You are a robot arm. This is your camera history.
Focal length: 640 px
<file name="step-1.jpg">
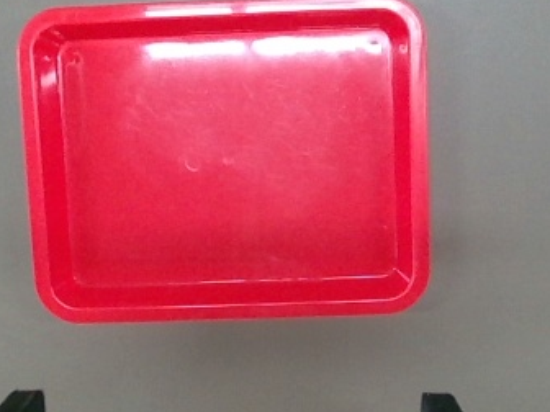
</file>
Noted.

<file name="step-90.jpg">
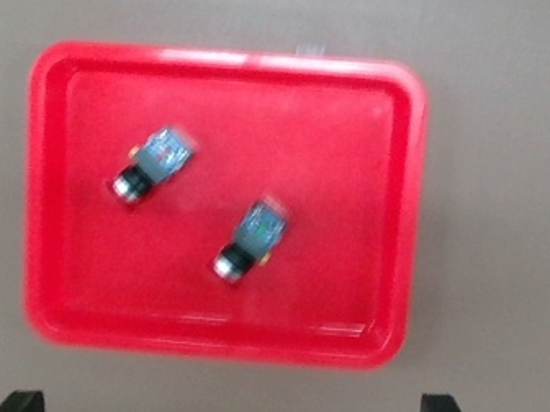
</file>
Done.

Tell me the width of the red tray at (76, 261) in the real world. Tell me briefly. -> The red tray at (76, 261): about 34 centimeters.
